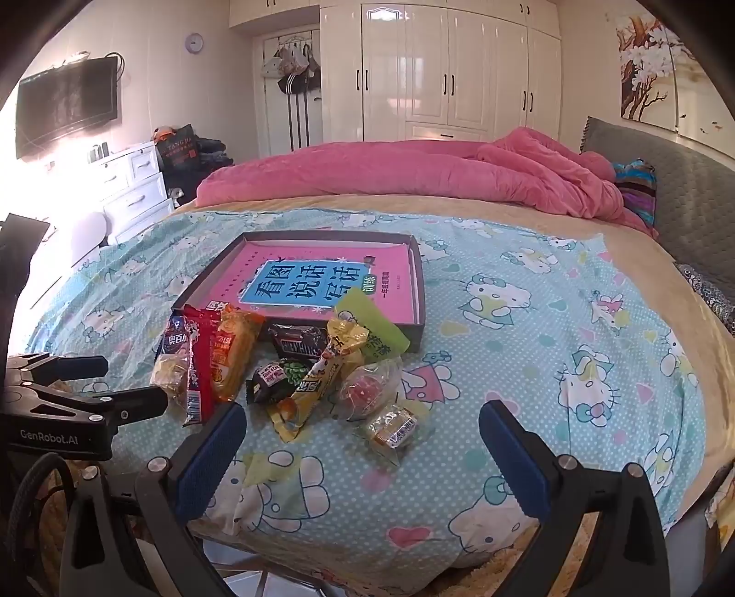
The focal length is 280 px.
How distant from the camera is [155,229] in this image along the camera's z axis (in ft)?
1.712

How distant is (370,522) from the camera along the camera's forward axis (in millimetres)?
169

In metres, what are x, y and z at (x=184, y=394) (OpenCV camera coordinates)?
(-0.169, 0.069, 0.221)

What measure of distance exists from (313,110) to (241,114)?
0.855 m

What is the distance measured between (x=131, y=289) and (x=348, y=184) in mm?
595

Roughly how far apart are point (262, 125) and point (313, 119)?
663 millimetres

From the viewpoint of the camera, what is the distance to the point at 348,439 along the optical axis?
0.215 meters

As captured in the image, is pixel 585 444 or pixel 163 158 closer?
pixel 585 444

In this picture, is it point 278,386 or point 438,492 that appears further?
point 278,386

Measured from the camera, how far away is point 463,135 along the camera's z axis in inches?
84.99

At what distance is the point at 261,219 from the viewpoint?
584 mm

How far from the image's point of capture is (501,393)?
23.7 centimetres

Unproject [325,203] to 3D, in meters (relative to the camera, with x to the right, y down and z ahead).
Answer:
(-0.095, -0.289, 0.648)

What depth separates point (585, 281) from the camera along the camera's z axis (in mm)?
382

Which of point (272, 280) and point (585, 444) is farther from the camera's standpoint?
point (272, 280)

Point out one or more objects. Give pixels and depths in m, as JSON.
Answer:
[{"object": "wrapped candy", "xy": [398, 427], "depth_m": 0.197}]

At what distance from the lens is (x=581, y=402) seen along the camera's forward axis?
216 mm

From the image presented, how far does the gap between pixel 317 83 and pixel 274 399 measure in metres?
3.455
